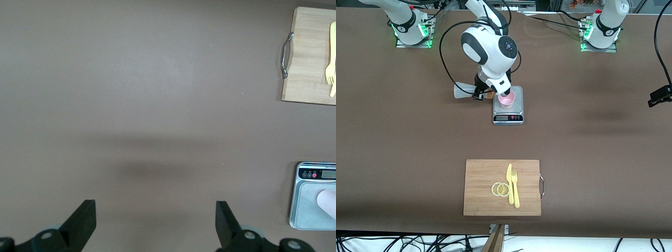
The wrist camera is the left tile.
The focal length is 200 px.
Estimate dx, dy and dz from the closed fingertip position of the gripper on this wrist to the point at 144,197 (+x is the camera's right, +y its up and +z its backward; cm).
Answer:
(-6.0, -13.5, -40.9)

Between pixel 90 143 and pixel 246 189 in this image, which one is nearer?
pixel 90 143

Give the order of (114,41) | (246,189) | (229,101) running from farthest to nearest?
(246,189)
(229,101)
(114,41)

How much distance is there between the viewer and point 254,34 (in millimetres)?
529

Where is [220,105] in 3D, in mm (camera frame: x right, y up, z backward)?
(138, 62, -549)

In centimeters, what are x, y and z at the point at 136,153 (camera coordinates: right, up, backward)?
(-8.9, -6.9, -55.4)

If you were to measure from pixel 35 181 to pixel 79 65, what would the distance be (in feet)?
1.10

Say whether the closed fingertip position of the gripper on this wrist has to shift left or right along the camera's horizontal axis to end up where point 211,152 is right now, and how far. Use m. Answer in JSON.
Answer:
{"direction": "right", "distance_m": 0.126}

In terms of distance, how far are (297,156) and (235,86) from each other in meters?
0.28

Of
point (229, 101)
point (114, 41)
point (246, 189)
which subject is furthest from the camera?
point (246, 189)

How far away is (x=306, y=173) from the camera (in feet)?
1.88

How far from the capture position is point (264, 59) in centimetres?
53.9

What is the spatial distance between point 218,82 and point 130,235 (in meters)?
0.50

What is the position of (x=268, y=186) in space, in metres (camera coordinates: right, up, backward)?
(0.289, -0.171, -0.592)

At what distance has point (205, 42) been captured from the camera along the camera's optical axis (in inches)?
20.62

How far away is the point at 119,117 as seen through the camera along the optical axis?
0.54 m

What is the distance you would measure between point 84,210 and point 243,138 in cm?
50.7

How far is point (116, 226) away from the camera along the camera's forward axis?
58.0cm

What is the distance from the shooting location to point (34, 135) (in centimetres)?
53.0

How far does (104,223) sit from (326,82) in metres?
0.73

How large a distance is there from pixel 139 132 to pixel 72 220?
42.9cm

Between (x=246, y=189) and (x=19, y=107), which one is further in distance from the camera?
(x=246, y=189)

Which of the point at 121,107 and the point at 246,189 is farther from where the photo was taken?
the point at 246,189

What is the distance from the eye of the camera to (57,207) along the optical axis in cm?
56.1

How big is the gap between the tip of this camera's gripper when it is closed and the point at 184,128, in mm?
396

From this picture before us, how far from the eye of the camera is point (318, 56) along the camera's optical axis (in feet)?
1.77

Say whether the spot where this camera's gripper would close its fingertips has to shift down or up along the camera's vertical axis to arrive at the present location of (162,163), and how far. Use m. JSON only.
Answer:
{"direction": "down", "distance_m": 0.035}
